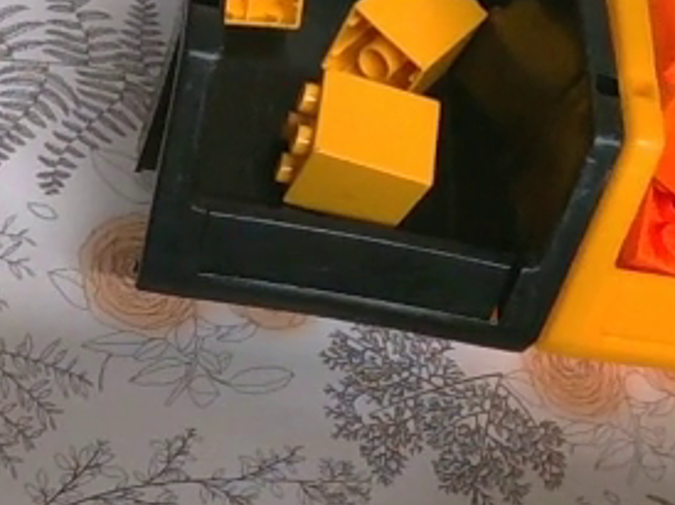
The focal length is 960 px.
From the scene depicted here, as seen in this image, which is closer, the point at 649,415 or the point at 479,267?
the point at 479,267

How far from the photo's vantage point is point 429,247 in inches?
10.88

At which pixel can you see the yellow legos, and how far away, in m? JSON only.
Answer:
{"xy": [363, 134], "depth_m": 0.300}

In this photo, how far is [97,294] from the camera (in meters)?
0.282

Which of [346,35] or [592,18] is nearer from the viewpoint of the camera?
[592,18]

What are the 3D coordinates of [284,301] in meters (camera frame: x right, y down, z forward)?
(-0.015, 0.014, 0.272)

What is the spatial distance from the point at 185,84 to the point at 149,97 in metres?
0.087

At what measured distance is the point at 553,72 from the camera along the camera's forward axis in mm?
298

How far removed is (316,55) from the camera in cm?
35.1

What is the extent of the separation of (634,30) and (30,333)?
190mm

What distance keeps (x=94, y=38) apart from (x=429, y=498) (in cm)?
18.6

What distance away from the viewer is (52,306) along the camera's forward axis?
0.275 metres

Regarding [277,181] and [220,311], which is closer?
[220,311]

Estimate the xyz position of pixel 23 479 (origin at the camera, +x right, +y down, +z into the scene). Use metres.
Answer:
(-0.086, 0.061, 0.249)

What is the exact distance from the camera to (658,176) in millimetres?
347

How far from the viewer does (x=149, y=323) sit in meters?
0.284

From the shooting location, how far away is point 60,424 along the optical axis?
0.260m

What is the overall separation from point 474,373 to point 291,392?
6.3cm
